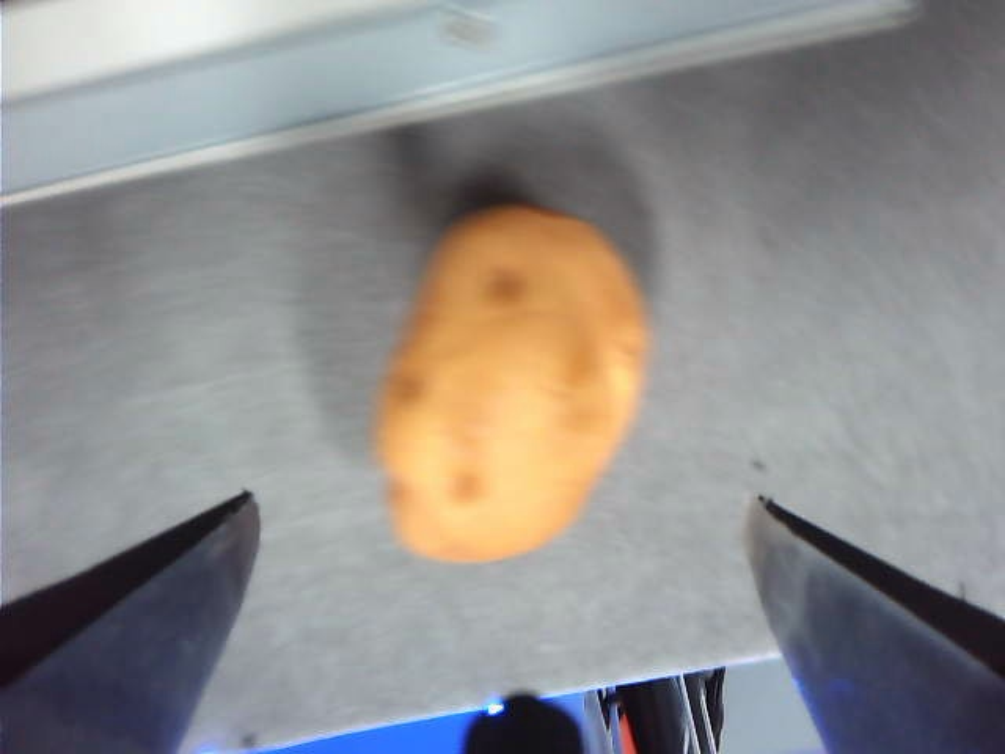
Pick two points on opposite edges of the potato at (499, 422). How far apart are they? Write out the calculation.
Real span ≈ 9.8 cm
Endpoints: (446, 560), (579, 221)
Apparent span = √((579 - 446)² + (560 - 221)²) = 364 px
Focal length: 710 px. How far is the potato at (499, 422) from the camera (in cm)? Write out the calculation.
Distance from the camera = focal length × real span / apparent span = 710 × 9.8 / 364 = 19.1 cm
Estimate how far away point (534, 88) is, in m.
0.194
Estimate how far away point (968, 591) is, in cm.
22.7
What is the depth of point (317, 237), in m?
0.209
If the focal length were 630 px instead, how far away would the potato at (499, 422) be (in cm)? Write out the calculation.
Distance from the camera = focal length × real span / apparent span = 630 × 9.8 / 364 = 17.0 cm
